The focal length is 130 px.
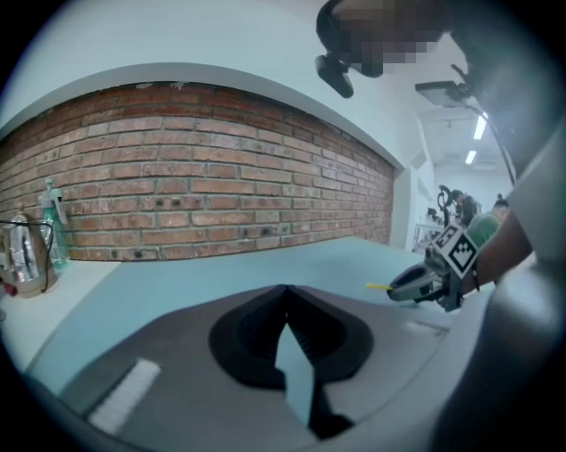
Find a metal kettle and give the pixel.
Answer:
[20,255]

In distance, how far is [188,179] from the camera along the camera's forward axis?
39.4 centimetres

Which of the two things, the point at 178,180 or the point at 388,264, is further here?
the point at 388,264

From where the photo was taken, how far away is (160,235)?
1.222 ft

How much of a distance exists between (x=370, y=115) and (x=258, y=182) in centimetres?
87.3

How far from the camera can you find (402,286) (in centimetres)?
20.1

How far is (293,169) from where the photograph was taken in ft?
1.916

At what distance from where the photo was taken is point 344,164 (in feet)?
2.459

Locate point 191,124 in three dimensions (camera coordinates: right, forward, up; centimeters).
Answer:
(-32.3, 35.4, 35.8)

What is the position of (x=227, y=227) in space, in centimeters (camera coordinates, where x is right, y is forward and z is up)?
(-20.9, 48.7, -0.7)

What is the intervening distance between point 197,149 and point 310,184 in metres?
0.505

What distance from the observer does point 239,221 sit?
1.662 feet

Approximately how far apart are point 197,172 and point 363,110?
0.952 metres

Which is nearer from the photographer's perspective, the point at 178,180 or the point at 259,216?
the point at 178,180

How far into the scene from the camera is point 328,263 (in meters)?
0.484

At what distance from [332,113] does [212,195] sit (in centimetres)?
64.6

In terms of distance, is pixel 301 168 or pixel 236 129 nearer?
pixel 236 129

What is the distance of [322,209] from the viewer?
70.9cm
